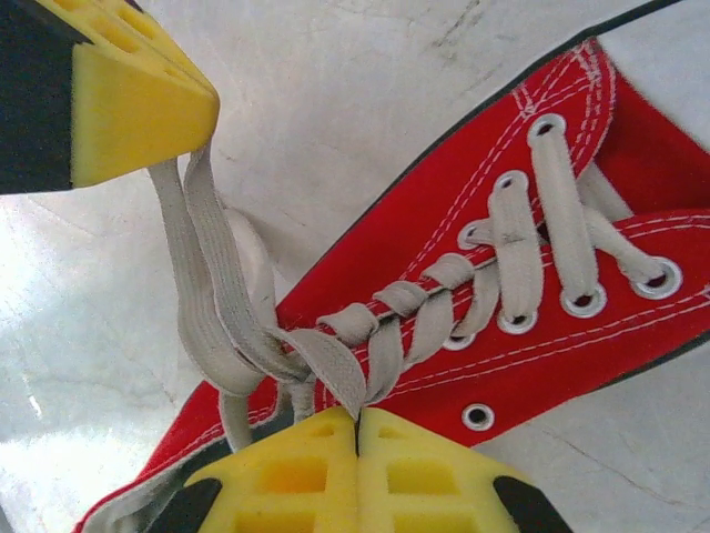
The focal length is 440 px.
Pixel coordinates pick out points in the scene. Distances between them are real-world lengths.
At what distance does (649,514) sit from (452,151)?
0.404ft

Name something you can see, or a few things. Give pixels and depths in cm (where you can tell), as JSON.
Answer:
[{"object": "top eyelets", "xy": [675, 280], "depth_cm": 9.6}, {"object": "laces", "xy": [211, 278]}]

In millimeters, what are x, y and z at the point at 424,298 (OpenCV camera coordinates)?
(18, 7, 105)

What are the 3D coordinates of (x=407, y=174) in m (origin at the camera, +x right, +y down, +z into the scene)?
(0.018, -0.029, 0.138)

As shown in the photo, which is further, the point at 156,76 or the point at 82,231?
the point at 82,231

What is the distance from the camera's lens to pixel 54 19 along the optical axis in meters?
0.088

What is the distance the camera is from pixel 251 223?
199mm

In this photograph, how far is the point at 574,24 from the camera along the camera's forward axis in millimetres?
145

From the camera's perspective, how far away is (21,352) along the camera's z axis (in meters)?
0.273

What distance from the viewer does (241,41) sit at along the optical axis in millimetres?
208

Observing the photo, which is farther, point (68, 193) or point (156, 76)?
point (68, 193)

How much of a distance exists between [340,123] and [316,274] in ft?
0.237

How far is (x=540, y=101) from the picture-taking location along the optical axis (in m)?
0.116

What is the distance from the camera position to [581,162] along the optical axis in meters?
0.105

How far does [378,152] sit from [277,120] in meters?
0.053

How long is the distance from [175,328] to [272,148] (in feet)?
0.326

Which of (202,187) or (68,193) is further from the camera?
(68,193)

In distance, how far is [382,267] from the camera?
13.3 cm
